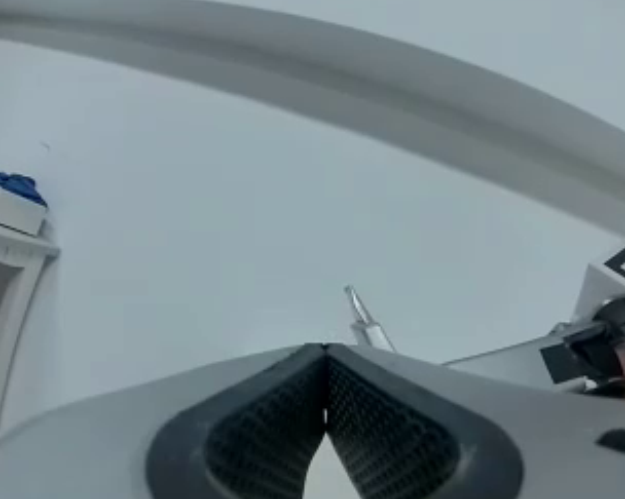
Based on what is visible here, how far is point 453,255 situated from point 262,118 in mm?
561

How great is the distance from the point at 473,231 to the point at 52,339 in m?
1.08

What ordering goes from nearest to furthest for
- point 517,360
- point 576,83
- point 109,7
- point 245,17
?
point 517,360 < point 576,83 < point 245,17 < point 109,7

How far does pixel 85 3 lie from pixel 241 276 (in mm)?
1136

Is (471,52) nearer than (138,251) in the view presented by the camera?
Yes

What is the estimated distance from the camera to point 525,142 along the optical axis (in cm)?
65.7

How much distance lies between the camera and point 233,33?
0.72 meters

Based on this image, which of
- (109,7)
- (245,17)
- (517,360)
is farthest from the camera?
(109,7)

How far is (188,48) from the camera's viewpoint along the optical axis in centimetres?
79.0

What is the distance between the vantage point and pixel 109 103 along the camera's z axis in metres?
0.79

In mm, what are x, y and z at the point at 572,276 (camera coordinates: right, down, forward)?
(599, 84, 601)

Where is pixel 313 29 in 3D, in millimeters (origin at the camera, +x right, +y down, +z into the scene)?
(0, -505, 603)

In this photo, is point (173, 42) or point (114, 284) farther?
point (173, 42)

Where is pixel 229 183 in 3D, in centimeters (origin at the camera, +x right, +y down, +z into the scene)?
(-19.7, -15.2, 70.6)

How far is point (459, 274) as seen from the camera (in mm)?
630

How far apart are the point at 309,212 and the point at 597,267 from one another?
57.2 centimetres

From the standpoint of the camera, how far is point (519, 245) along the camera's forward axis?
2.054 ft

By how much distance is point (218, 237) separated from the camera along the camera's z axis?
2.257ft

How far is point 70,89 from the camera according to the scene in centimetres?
82.1

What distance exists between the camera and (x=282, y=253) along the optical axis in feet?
2.20

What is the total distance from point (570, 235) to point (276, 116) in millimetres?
783

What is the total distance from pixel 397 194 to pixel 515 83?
0.35 metres

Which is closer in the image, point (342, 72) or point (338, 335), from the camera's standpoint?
point (338, 335)
